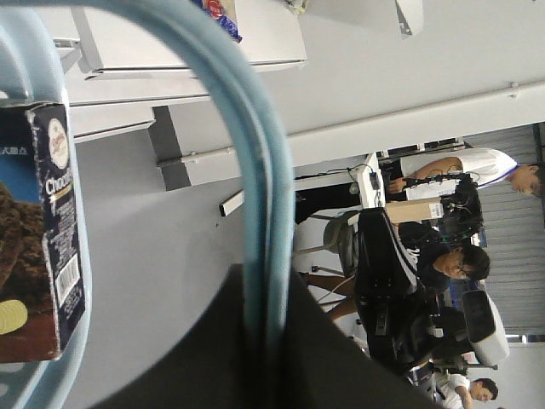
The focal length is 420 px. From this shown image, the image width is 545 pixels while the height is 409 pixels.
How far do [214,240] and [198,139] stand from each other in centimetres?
59.8

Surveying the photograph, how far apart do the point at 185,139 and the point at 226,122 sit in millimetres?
1536

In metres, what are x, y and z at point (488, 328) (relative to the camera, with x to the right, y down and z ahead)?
(0.192, 0.121, 0.361)

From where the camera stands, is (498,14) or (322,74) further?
(322,74)

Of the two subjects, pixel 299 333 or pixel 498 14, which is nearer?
pixel 299 333

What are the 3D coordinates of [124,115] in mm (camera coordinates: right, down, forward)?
(-423, -219, 1282)

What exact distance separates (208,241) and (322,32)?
1054mm

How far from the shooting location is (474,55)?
3.944 feet

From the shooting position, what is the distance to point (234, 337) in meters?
0.077

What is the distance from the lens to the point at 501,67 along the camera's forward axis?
1192mm

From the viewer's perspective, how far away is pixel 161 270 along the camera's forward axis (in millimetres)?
1592

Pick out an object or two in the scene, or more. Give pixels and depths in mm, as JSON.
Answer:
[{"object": "box", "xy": [43, 231], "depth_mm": 210}, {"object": "handle", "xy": [260, 170], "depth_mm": 86}]

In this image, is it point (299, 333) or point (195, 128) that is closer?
point (299, 333)

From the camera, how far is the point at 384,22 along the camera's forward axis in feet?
4.097

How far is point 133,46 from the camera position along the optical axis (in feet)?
1.636

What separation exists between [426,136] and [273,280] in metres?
1.329

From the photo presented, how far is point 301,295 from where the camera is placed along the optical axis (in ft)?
0.304

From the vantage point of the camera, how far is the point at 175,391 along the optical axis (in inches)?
2.39
